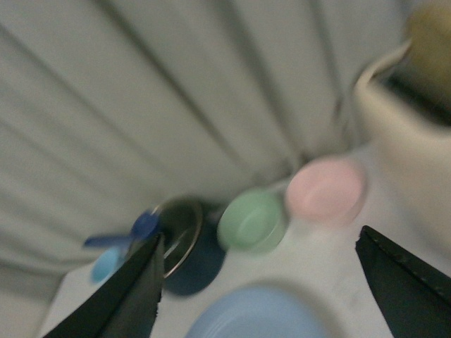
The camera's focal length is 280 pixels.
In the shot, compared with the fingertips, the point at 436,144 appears higher.
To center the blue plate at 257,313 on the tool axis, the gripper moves 3.7 centimetres to the right and 30.8 centimetres down.
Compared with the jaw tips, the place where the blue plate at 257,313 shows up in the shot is lower.
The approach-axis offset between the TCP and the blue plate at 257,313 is 17.2 centimetres.
